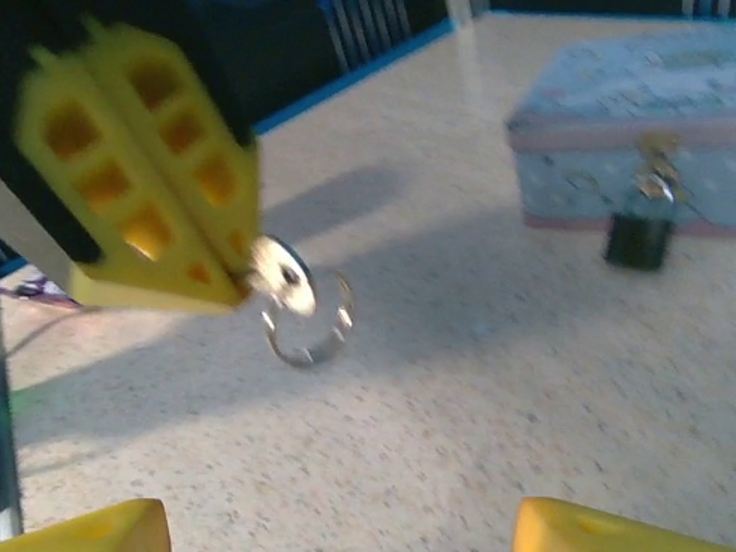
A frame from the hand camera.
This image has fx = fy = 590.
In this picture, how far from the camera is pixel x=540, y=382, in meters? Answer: 0.306 meters
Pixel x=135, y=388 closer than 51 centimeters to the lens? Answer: Yes
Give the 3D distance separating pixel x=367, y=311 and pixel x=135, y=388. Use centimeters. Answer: 17.3 centimeters
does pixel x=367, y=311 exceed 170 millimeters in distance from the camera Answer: Yes
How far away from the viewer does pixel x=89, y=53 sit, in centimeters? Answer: 11.1 centimeters
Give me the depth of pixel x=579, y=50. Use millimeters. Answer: 433 millimeters
